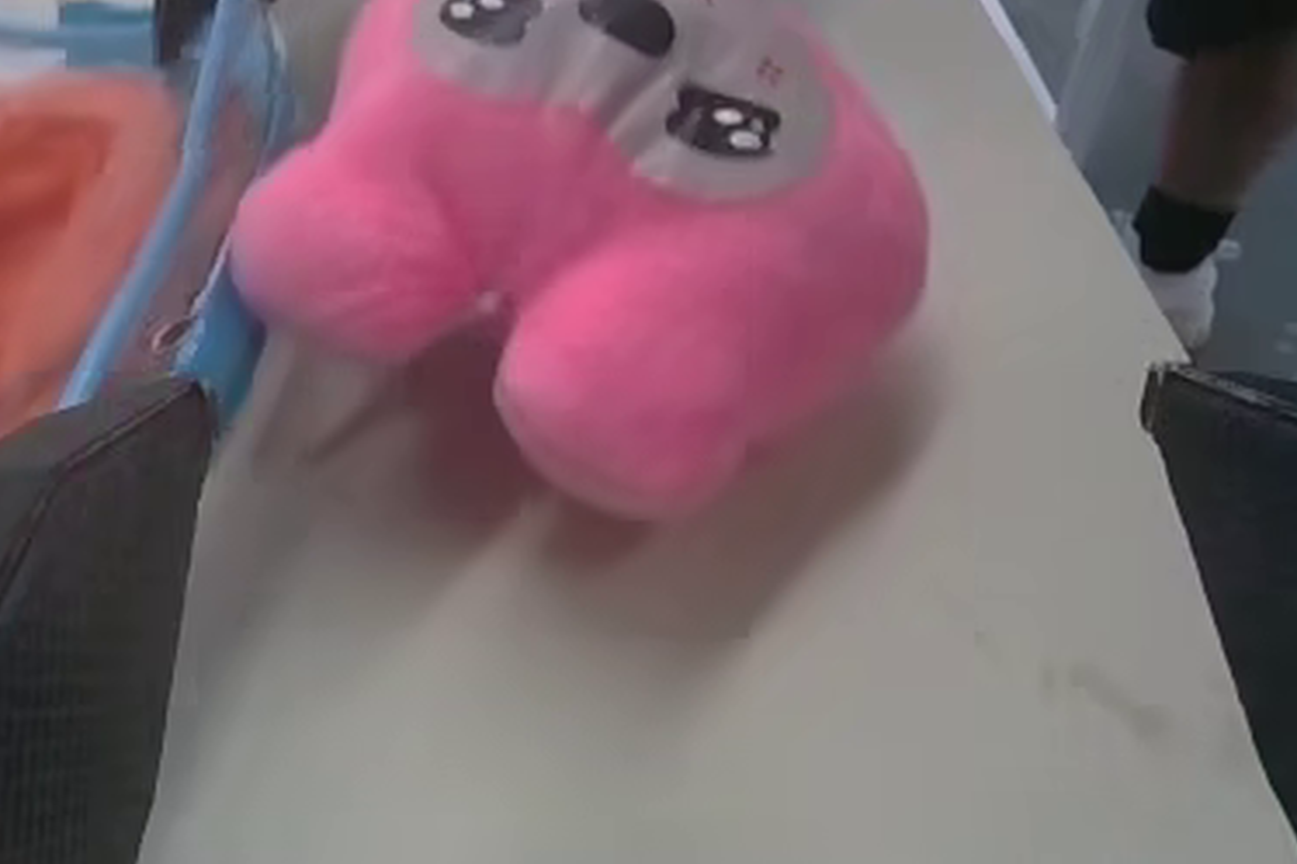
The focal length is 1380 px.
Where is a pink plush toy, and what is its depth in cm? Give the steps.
Pixel: (587, 144)
Opposite edges: (348, 48), (864, 367)
Size in pixels = sqrt((864 - 348)**2 + (367 - 48)**2) = 607 px
True size ~ 8.7 cm
Distance = focal length * true size / size in pixels = 1380 * 8.7 / 607 = 19.8 cm
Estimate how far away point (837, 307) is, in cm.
18.3
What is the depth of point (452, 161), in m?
0.18
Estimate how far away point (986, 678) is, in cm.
16.8
